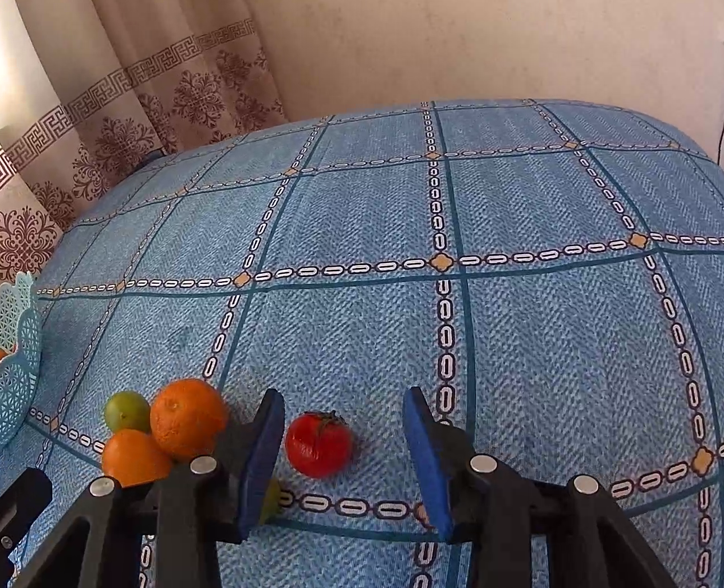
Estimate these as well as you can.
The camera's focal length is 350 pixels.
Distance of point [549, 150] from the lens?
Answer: 25.1 cm
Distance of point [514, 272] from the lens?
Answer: 18.0 cm
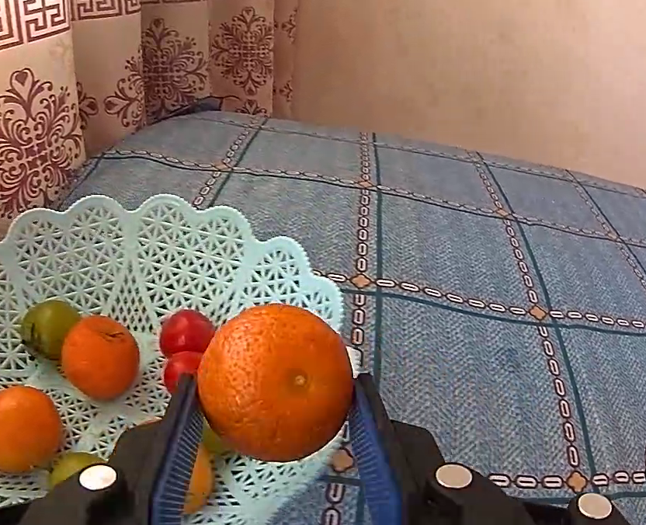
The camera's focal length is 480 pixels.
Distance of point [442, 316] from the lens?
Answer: 29.3 cm
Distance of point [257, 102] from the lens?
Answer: 77.4 cm
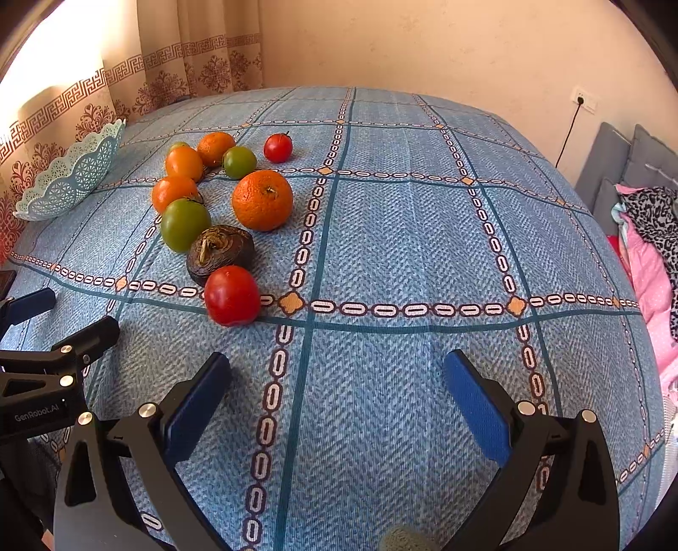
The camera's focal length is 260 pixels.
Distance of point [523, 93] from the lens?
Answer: 71.6 cm
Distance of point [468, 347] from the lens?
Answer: 11.5 cm
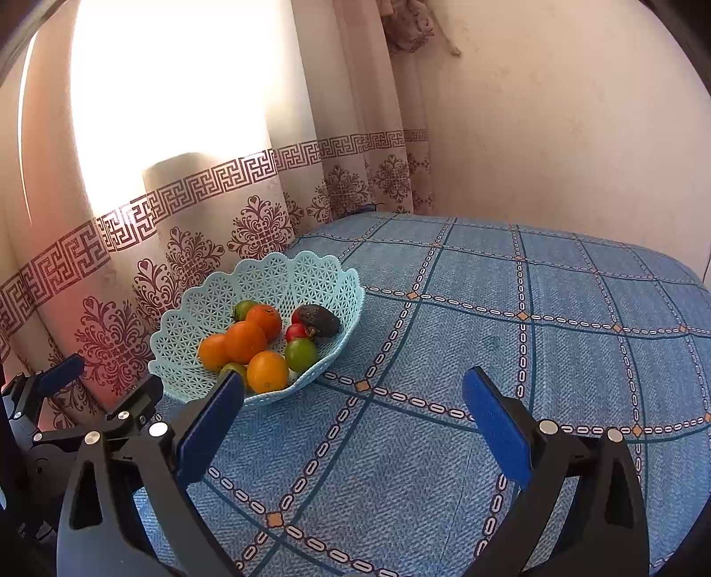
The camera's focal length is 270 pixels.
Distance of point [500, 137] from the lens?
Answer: 81.8 cm
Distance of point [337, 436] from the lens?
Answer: 18.2 cm
